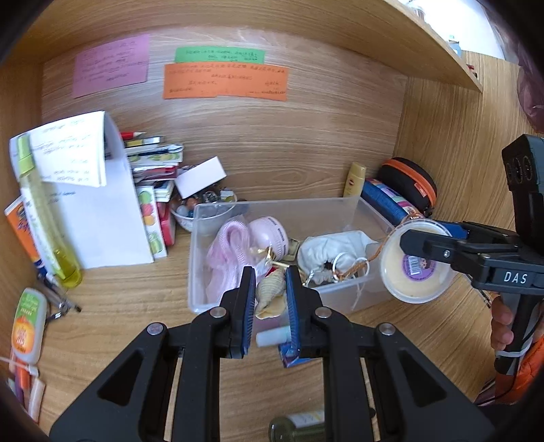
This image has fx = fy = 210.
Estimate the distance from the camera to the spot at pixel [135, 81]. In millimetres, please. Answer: 220
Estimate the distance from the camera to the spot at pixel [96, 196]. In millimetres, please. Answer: 186
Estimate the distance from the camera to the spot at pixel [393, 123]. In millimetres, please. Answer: 417
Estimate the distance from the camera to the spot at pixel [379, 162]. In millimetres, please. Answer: 468
